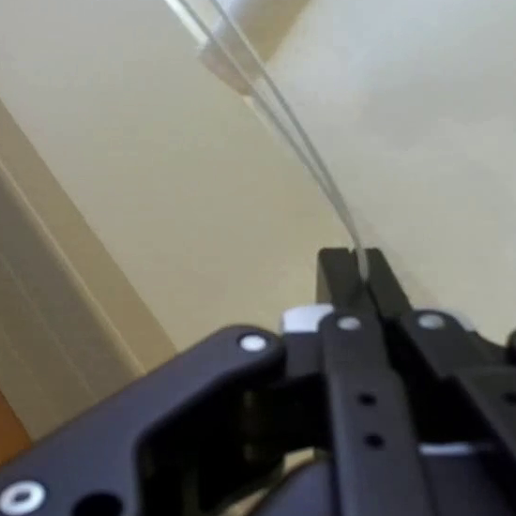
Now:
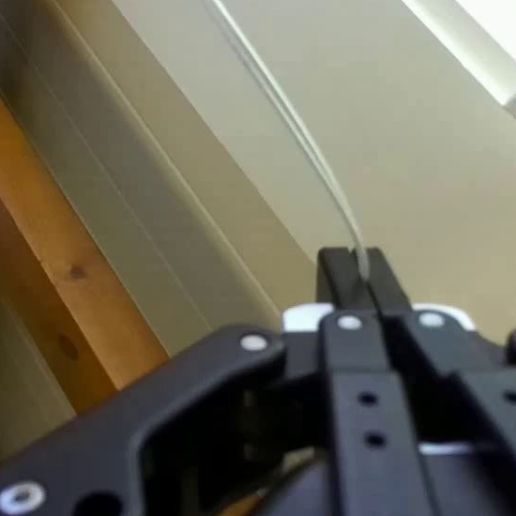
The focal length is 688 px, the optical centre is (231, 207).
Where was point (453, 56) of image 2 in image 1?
[178, 7]
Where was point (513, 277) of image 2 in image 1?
[239, 221]
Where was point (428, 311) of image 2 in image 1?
on the gripper
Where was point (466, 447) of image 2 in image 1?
on the gripper
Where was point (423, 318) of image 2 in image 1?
on the gripper
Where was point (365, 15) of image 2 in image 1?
out of view
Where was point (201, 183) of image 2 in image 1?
out of view
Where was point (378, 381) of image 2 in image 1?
on the gripper
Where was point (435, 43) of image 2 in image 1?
out of view
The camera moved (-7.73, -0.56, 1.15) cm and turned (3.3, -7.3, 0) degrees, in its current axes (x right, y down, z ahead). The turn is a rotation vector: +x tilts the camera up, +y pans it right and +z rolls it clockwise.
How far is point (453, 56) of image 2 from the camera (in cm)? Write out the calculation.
Match in image 1: (178, 7)
Lens distortion: small
Corrected for the turn = (178, 7) rotated by (-3.3, 7.3, 0) degrees = (266, 50)
Disparity in x = 266 − 453 = -187 px
Pixels from centre = 266 − 231 = 35 px
Depth = (focal length × move right − pixels from centre × move ahead) / disparity = (688 × (-7.73) − 35 × 1.15) / (-187) = (-5318.24 − 40.25) / (-187) = -5358.49 / (-187) = 28.7 cm
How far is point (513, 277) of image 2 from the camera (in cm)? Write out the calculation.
Match in image 1: (239, 221)
Lens distortion: small
Corrected for the turn = (239, 221) rotated by (-3.3, 7.3, 0) degrees = (327, 261)
Disparity in x = 327 − 513 = -186 px
Pixels from centre = 327 − 231 = 96 px
Depth = (focal length × move right − pixels from centre × move ahead) / disparity = (688 × (-7.73) − 96 × 1.15) / (-186) = (-5318.24 − 110.4) / (-186) = -5428.64 / (-186) = 29.2 cm
